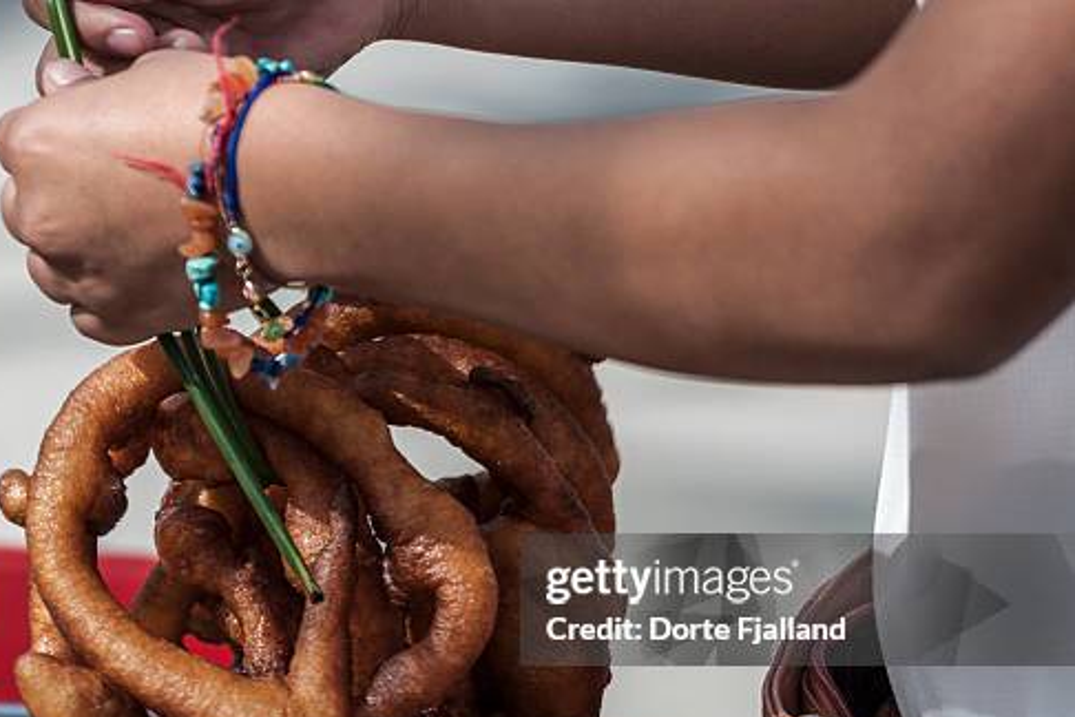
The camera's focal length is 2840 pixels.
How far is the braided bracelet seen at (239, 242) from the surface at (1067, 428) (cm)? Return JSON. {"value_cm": 24.8}
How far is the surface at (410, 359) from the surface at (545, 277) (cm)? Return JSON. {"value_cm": 13.8}
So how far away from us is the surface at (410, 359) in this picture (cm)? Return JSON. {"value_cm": 85.9}
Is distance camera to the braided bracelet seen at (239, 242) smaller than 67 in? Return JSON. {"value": true}
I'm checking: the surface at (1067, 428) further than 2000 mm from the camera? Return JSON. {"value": false}
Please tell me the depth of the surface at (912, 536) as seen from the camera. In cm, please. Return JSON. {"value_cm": 85.0}
